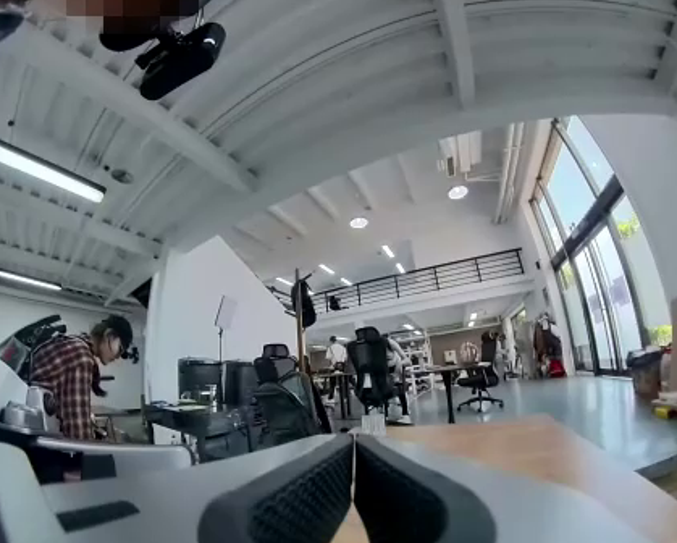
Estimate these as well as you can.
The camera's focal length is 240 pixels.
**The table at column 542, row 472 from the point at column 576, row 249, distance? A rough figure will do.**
17 feet.

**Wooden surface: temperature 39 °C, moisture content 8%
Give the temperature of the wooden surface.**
The wooden surface's temperature is 39 °C.

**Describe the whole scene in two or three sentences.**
The dark gripper fingers are at the bottom of the view, above a light wooden surface. On the left, a person in a plaid shirt and dark cap looks down, while black office chairs and desks fill the middle of the room. Behind them is an upper level with a black railing, and tall windows let in daylight on the right.

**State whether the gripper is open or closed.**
The gripper is closed, or very nearly so.

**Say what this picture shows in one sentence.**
A wide-angle view from a gripper shows a bright, high-ceilinged workspace with desks, office chairs, tall windows and a few people.

